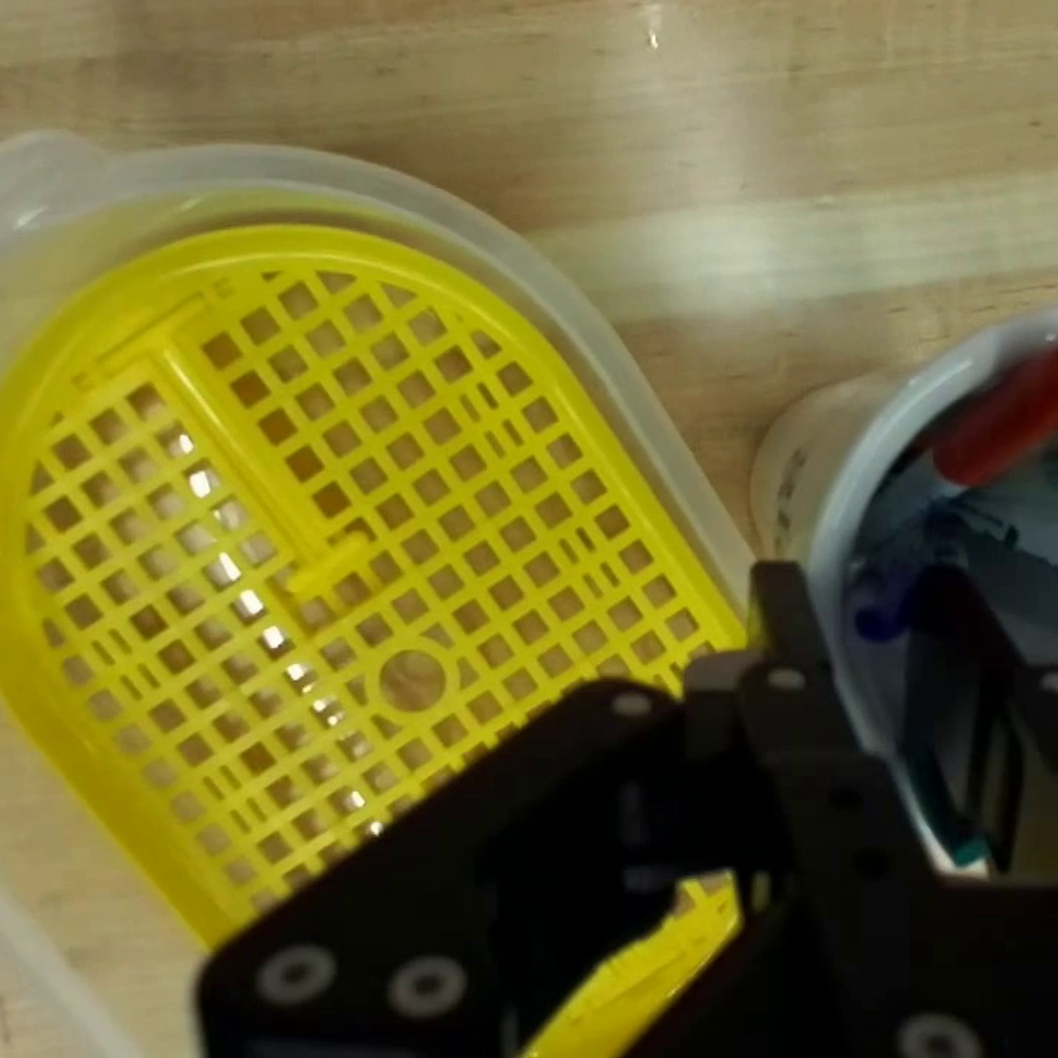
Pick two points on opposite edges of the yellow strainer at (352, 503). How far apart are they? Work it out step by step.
True size ≈ 15.7 cm
Edge pixels: (21, 722), (563, 365)
Size in the image = √((563 - 21)² + (722 - 365)²) = 649 px
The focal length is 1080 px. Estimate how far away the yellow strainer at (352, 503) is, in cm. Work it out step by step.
Depth = focal length × true size / size in the image = 1080 × 15.7 / 649 = 26.1 cm
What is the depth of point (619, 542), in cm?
27.5
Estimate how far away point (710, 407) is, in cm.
29.0
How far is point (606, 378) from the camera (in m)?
0.281
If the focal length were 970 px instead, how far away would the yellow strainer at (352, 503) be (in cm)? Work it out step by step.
Depth = focal length × true size / size in the image = 970 × 15.7 / 649 = 23.5 cm
